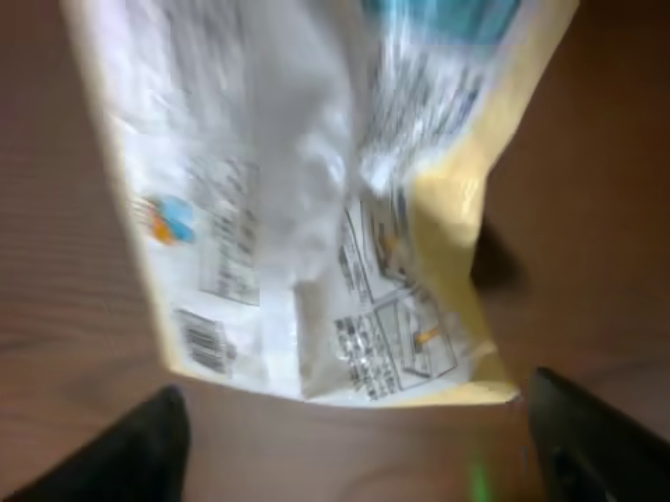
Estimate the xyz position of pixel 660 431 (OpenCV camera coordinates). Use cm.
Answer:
(18.0, 10.0, 24.5)

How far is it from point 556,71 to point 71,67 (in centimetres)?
14.3

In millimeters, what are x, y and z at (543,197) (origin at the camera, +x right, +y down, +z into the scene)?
(74, -19, 158)

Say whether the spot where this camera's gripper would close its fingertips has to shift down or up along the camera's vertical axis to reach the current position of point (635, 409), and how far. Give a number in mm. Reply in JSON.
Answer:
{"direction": "down", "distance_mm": 49}

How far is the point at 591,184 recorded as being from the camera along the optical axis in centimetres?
15.4

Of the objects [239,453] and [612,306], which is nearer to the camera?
[612,306]

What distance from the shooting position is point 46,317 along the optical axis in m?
0.197

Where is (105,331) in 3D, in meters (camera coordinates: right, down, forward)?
(-0.101, 0.035, 0.202)

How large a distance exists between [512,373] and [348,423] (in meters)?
0.089

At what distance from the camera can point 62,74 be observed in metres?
0.135

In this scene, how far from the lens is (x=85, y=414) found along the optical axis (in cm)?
24.1

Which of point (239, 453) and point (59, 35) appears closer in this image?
point (59, 35)

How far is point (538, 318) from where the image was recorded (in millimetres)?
193

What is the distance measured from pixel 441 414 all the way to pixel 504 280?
93 mm

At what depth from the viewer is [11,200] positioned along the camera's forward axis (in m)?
0.161

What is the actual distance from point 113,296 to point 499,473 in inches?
9.42

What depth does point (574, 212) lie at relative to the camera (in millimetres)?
161

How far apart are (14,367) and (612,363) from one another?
0.284m

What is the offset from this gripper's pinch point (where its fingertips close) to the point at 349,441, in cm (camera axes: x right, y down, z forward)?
(0.6, 7.2, 15.8)

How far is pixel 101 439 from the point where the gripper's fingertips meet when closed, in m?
0.045

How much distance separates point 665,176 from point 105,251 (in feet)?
0.670

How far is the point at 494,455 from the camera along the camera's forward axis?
0.854 ft

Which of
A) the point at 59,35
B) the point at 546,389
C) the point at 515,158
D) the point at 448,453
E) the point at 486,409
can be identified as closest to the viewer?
the point at 546,389

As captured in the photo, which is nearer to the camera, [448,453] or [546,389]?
[546,389]

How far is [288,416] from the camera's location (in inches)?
9.39

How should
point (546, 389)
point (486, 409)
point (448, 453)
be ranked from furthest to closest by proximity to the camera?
1. point (448, 453)
2. point (486, 409)
3. point (546, 389)

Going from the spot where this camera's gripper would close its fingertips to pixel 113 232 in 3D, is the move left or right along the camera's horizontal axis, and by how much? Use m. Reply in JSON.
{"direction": "left", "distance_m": 0.084}
